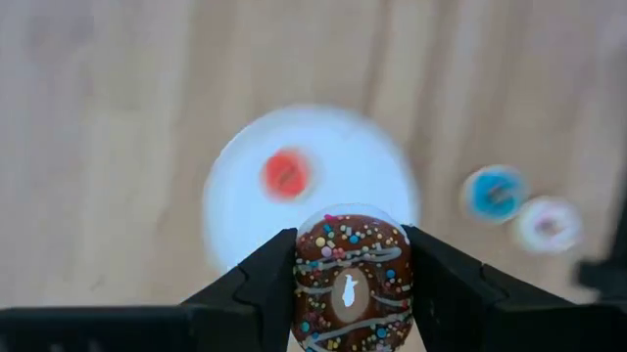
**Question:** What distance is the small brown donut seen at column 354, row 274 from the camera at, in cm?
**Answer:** Maybe 8.5 centimetres.

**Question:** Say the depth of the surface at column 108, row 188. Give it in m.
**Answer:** Estimated at 0.328 metres.

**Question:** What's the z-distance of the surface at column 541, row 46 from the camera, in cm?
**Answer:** The depth is 28.0 centimetres.

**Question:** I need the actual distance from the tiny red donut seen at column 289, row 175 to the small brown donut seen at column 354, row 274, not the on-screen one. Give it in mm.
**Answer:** I'd say 206 millimetres.

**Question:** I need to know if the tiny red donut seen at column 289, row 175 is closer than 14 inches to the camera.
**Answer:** Yes

